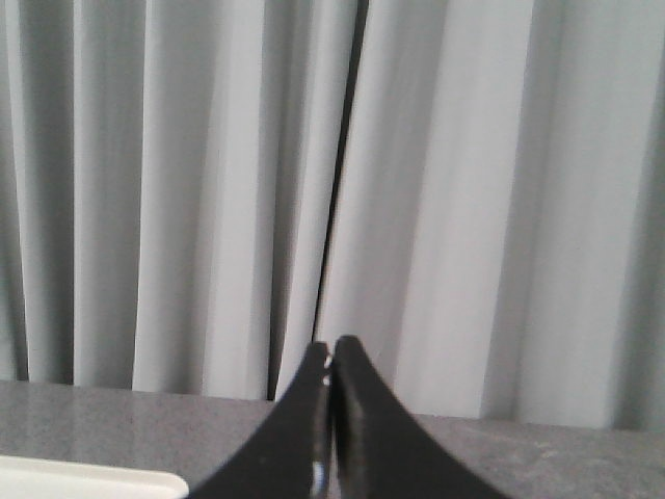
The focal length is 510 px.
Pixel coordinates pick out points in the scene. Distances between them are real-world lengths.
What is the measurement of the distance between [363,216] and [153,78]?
0.315 meters

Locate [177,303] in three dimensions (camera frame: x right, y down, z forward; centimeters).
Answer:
(-21.0, 9.0, 70.9)

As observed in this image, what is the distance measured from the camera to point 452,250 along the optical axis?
679mm

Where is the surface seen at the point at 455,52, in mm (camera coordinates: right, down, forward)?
(159, -233, 649)

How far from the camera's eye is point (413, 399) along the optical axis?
721 mm

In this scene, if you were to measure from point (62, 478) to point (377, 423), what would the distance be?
532mm

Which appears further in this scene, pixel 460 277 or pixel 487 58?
pixel 460 277

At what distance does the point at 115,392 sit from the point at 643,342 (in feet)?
2.316

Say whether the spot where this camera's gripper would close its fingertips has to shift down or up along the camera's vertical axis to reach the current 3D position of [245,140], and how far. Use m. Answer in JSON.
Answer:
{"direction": "up", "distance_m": 0.155}

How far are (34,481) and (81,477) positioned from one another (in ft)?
0.137

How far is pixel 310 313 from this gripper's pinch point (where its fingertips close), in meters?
0.570

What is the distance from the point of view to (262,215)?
66.5 centimetres

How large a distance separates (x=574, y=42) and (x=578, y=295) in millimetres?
324

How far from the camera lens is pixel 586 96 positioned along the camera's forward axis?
0.649 meters

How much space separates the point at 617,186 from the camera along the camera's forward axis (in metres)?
0.646

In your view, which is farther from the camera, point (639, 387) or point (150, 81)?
point (639, 387)

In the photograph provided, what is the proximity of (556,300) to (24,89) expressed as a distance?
74.8 centimetres

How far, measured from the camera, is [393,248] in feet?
2.279

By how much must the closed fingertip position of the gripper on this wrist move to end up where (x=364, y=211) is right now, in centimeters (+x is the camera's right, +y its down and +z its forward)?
(4.2, -6.6, 54.6)

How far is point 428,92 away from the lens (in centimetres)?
66.1

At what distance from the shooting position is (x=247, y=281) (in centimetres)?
67.6

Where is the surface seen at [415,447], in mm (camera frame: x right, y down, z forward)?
(12, 29, 71)

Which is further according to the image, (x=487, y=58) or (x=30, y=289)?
(x=30, y=289)

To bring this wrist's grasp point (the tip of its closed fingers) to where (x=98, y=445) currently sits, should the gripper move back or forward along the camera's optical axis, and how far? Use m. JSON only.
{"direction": "forward", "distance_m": 0.445}

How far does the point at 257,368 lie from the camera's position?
69.6 centimetres
